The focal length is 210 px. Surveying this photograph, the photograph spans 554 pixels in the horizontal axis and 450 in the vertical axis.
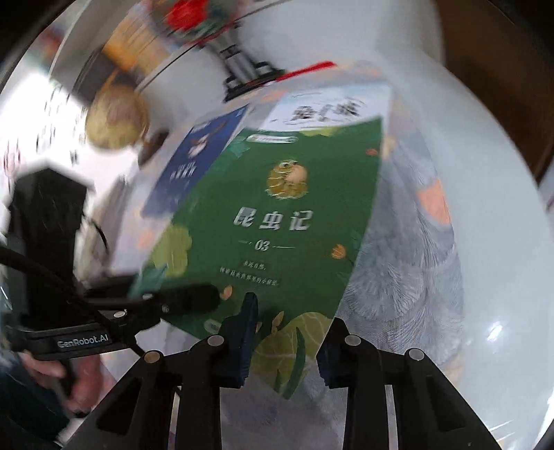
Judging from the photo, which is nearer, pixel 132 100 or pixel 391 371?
pixel 391 371

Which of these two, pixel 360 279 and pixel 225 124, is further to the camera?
pixel 225 124

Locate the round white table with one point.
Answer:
[485,194]

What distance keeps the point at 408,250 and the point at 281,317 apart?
0.321 feet

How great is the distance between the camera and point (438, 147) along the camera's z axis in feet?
0.483

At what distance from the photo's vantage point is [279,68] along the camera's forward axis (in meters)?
0.341

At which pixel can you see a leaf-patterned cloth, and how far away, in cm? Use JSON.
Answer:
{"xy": [409, 263], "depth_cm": 12.7}

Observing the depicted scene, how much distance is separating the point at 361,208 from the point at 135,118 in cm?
55.4

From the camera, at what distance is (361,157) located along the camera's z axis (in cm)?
15.5

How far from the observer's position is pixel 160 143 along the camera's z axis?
1.548 ft

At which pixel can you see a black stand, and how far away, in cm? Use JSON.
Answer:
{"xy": [242, 66], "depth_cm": 32.8}

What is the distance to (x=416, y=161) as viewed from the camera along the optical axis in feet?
0.494

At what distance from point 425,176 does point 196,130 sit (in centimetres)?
40.8

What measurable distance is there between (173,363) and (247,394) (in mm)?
103

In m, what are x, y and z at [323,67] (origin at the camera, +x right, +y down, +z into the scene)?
(0.083, -0.338, 0.295)

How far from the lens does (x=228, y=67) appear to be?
33.0cm

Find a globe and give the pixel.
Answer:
[114,121]

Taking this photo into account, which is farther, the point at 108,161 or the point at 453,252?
the point at 108,161

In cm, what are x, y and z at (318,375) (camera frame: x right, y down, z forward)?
(2.6, 8.7, 12.4)

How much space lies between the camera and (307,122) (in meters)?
0.229

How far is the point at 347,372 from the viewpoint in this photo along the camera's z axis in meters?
0.065
